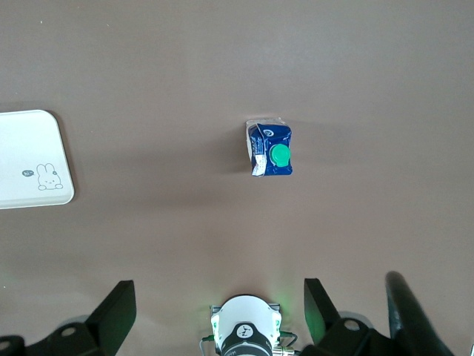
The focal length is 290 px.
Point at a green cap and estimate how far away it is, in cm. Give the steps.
Pixel: (280, 153)
Opposite edges: (280, 144), (280, 166)
Size in pixels = 166 - 144 = 22 px
Physical size: about 3.4 cm
Depth = focal length * physical size / size in pixels = 290 * 3.4 / 22 = 44.8 cm
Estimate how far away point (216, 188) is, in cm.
67.0
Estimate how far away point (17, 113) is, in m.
0.623
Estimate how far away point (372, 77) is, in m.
0.593
